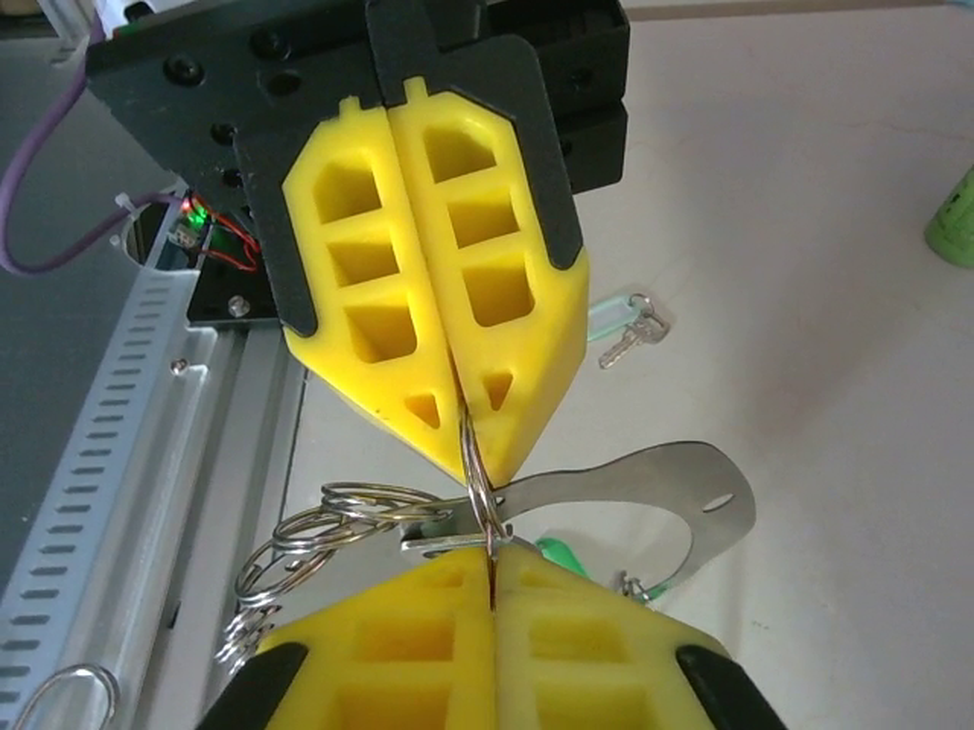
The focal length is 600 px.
Query: Which way, and how far, should the hand shift sideways to be centered on the green cylinder located at (951,227) in centimeters?
Result: right by 29.0
Query: What is the forward (approach-axis) distance from the jaw tips to the green cylinder located at (951,227) in centimeters?
Result: 30.5
